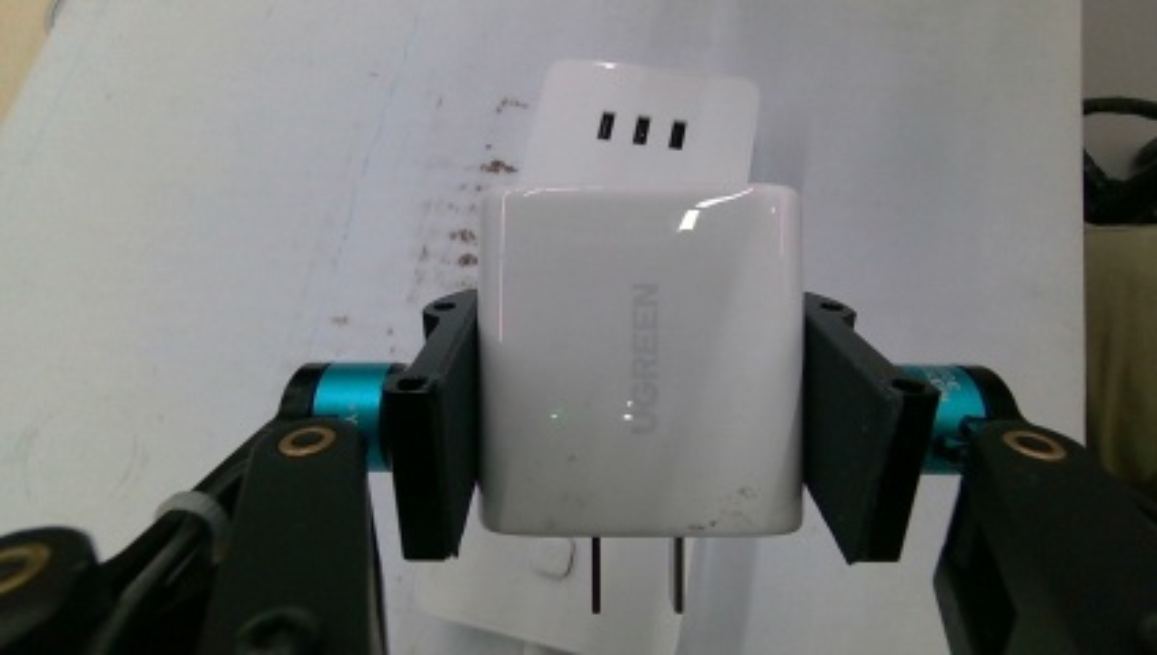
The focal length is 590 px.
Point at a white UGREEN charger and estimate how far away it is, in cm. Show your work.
Pixel: (639, 293)
Endpoints: (481, 300), (800, 300)
Size in the image = 800 − 481 = 319 px
Physical size ≈ 4.9 cm
Depth = focal length × physical size / size in the image = 590 × 4.9 / 319 = 9.1 cm
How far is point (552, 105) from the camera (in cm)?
23.6
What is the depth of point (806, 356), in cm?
9.4
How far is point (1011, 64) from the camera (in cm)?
25.3
